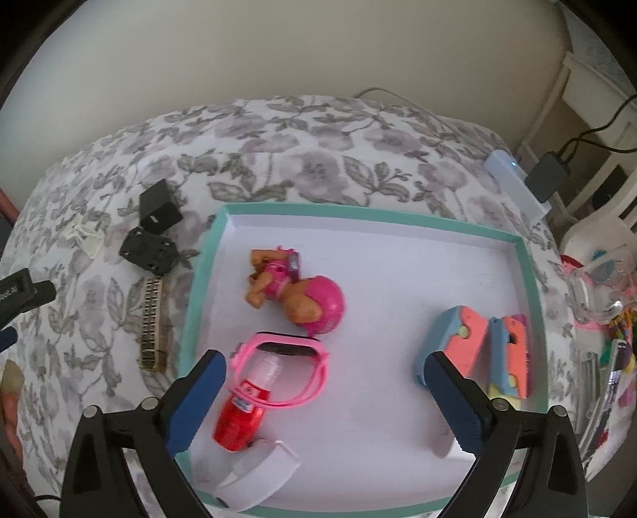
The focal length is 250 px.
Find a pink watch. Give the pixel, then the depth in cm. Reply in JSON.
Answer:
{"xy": [287, 359], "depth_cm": 17.2}

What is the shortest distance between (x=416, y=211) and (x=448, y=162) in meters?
0.118

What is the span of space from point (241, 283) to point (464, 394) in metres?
0.175

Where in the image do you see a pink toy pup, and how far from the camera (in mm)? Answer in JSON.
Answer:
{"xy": [295, 291], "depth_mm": 153}

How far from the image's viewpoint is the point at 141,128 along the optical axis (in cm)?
31.5

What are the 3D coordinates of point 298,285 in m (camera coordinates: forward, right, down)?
(0.155, -0.016, 0.004)

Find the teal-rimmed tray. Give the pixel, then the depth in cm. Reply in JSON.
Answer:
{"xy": [199, 279], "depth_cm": 16.6}

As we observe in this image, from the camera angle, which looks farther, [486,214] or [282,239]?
[486,214]

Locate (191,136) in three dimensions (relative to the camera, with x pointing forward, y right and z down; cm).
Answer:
(28.4, -19.9, -21.8)

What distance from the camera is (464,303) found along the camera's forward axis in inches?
7.54

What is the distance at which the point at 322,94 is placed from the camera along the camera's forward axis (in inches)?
13.76

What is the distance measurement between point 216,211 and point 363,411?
0.226 metres

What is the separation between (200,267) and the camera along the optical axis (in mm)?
167

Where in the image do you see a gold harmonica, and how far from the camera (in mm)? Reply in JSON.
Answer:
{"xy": [151, 327], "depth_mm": 163}

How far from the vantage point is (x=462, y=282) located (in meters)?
0.199

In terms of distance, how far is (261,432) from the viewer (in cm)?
14.9

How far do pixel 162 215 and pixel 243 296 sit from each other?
0.412ft

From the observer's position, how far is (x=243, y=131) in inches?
11.09

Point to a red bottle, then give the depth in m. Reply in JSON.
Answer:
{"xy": [239, 418], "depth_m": 0.136}

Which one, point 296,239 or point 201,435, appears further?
point 296,239

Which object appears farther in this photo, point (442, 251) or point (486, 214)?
point (486, 214)

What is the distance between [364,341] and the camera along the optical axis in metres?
0.178
